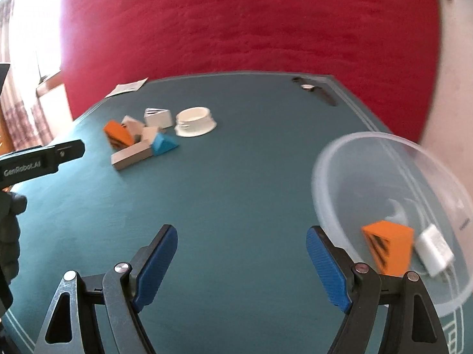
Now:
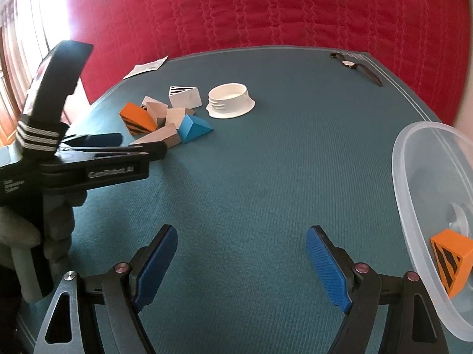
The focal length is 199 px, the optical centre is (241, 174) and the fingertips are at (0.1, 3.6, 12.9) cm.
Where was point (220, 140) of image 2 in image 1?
[185, 154]
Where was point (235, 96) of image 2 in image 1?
[199, 118]
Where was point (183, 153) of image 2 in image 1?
[154, 165]
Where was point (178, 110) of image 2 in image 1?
[152, 128]
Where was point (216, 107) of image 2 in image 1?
[182, 127]
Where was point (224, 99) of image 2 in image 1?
[189, 120]
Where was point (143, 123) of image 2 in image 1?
[122, 139]
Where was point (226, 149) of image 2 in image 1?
[189, 162]
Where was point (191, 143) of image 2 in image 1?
[160, 156]
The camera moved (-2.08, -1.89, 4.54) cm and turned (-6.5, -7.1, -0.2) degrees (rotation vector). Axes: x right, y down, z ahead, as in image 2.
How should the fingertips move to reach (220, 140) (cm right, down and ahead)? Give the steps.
Match in image 1: (185, 154)
Lens distortion: too large to triangulate
Depth by eye ≈ 20.9 cm
Right of the camera = (x - centre x) × depth / focal length = (220 - 241) × 20.9 / 199 = -2.2 cm
Down from the camera = (y - centre y) × depth / focal length = (140 - 174) × 20.9 / 199 = -3.6 cm
Offset = (right, down, depth) - fingertips = (-2.2, -3.6, 20.9) - (0.1, 3.6, 12.9) = (-2.3, -7.2, 8.0) cm
Between the fingers? no
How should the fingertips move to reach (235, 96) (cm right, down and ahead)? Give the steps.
Match in image 1: (199, 118)
Lens distortion: too large to triangulate
Depth by eye ≈ 22.5 cm
Right of the camera ≈ -0.7 cm
Down from the camera ≈ -9.2 cm
Offset = (right, down, depth) - fingertips = (-0.7, -9.2, 22.5) - (0.1, 3.6, 12.9) = (-0.8, -12.8, 9.6) cm
Between the fingers? no
